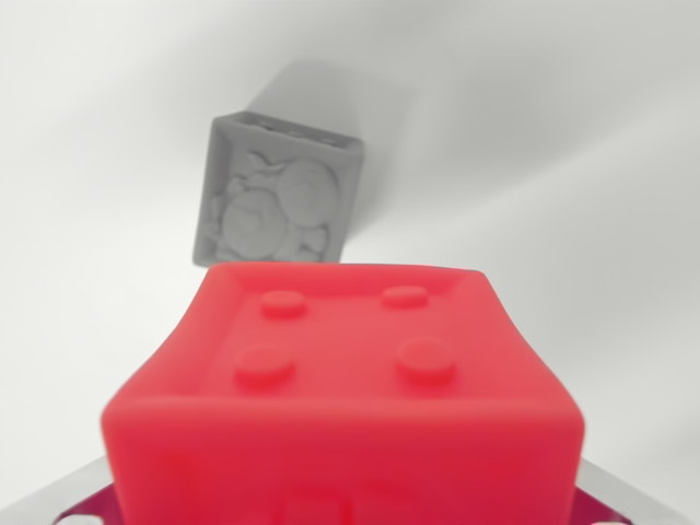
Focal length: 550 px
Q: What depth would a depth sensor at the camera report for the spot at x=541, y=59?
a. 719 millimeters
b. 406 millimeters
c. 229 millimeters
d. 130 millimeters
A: c.
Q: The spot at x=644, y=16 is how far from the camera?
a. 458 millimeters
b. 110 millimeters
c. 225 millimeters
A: c.
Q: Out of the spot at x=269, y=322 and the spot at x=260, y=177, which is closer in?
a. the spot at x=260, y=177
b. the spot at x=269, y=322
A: b.
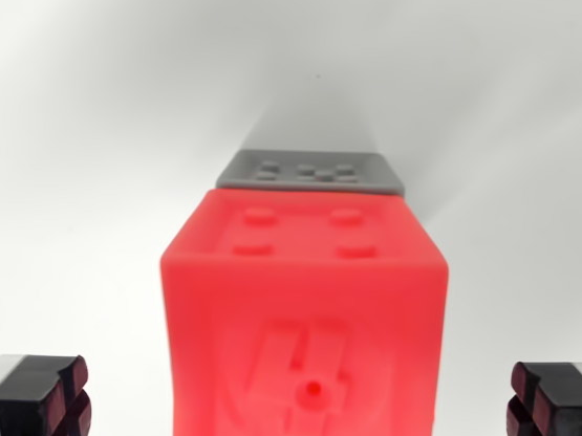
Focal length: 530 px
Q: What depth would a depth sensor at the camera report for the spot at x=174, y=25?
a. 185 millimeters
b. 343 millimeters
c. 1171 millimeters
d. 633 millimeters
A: a.
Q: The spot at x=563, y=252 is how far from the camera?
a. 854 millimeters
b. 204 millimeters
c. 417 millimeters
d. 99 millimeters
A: b.
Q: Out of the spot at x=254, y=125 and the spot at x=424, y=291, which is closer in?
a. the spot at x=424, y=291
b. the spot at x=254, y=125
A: a.
